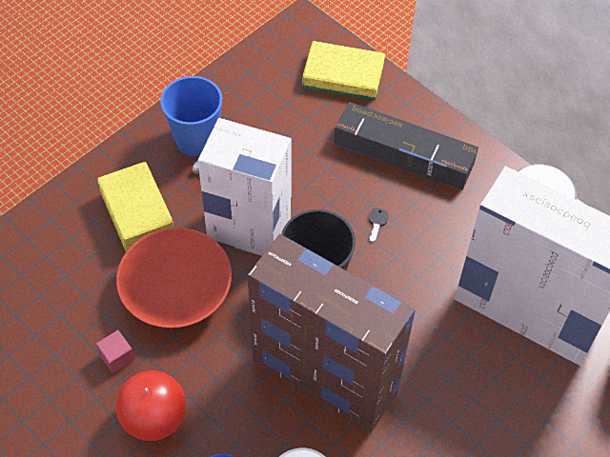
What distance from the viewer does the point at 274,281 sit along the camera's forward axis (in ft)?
3.48

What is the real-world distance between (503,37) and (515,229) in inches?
28.19

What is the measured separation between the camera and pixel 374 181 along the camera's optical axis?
137.0 cm

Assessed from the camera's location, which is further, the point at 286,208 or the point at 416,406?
the point at 286,208

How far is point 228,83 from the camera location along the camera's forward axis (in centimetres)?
145.2

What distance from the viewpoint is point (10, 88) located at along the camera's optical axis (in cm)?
226.7

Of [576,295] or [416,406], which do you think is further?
[416,406]

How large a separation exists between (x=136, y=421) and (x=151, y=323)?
0.13m

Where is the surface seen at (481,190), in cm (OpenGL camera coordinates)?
(22.4, 4.8, -136.4)

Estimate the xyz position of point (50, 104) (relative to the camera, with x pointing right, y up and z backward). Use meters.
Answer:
(-0.530, 0.259, -2.245)

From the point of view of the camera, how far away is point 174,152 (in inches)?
54.73

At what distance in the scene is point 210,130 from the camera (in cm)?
134.4

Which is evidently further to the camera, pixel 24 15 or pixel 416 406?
pixel 24 15

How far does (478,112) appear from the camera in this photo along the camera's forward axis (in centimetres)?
192.2

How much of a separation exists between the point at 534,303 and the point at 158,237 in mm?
445

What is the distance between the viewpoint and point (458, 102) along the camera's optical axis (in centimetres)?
194.7

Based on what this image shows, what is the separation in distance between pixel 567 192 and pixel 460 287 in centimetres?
19.4
